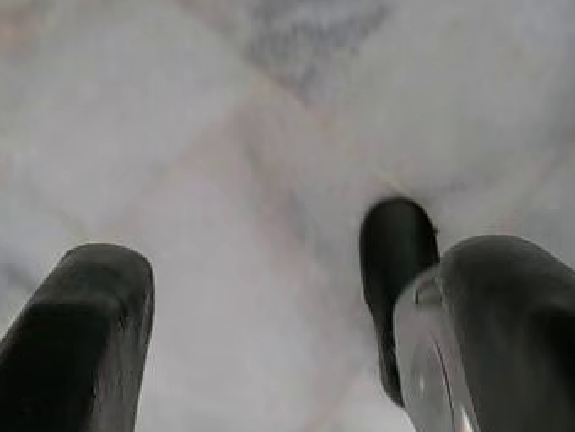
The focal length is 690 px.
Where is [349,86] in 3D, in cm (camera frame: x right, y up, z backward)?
(5.6, 11.9, -63.5)

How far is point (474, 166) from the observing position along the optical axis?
63.2 cm

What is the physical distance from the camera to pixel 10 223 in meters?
0.66

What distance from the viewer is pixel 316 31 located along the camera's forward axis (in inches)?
24.95

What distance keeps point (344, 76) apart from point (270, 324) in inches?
9.59

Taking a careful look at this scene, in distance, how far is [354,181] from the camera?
64.0 centimetres

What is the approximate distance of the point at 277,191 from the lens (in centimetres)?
64.6

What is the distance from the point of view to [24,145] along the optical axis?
2.153 ft

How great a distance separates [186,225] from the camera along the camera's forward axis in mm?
653

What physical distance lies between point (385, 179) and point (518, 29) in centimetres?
17.7

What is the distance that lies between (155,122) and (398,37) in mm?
238

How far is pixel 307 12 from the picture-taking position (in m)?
0.63

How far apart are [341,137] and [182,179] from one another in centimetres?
15.5

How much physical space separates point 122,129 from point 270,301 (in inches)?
8.57

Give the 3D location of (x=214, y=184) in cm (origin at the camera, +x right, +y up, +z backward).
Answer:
(-7.0, 3.0, -64.8)

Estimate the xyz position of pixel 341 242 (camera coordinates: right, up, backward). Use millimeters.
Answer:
(50, -25, -645)

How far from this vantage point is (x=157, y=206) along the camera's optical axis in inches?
25.71

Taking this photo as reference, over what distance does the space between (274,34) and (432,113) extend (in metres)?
0.16
